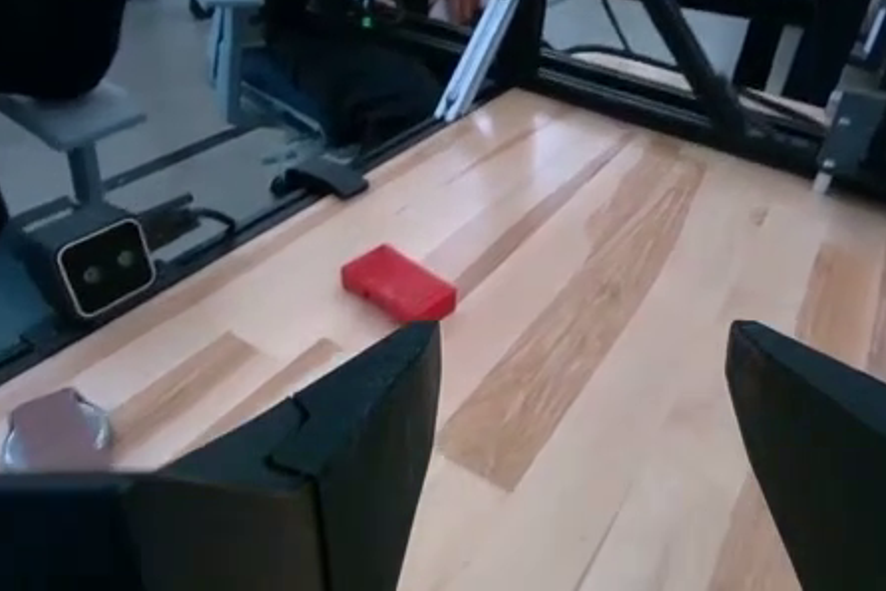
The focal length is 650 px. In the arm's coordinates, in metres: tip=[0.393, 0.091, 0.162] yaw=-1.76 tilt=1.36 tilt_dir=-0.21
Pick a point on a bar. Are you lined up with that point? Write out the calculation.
Bar: pixel (56, 428)
Where the gripper would land, going straight down: below the image
Offset right in the image ≈ -0.190 m
Offset up in the image ≈ 0.099 m
Image right, in the arm's axes = (cos(yaw), sin(yaw)) = (cos(-1.76), sin(-1.76)) = (-0.188, -0.982)
Image up, in the arm's axes = (-sin(yaw), cos(yaw)) = (0.982, -0.188)
Move = offset right · image right + offset up · image up = -0.190 · (-0.188, -0.982) + 0.099 · (0.982, -0.188) = (0.133, 0.168) m
New position = tip + move = (0.393, 0.091) + (0.133, 0.168) = (0.526, 0.259) m
Distance to move = √(0.133² + 0.168²) = 0.214 m
Lined up (within 0.02 m)? 0.214 ≥ 0.02, so no
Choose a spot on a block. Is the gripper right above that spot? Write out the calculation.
Block: pixel (401, 281)
Where the gripper would land, going straight down: below the image
Offset right in the image ≈ -0.066 m
Offset up in the image ≈ 0.216 m
Image right, in the arm's axes = (cos(yaw), sin(yaw)) = (cos(-1.76), sin(-1.76)) = (-0.188, -0.982)
Image up, in the arm's axes = (-sin(yaw), cos(yaw)) = (0.982, -0.188)
Move = offset right · image right + offset up · image up = -0.066 · (-0.188, -0.982) + 0.216 · (0.982, -0.188) = (0.225, 0.024) m
New position = tip + move = (0.393, 0.091) + (0.225, 0.024) = (0.618, 0.115) m
Distance to move = √(0.225² + 0.024²) = 0.226 m
Lined up (within 0.02 m)? 0.226 ≥ 0.02, so no
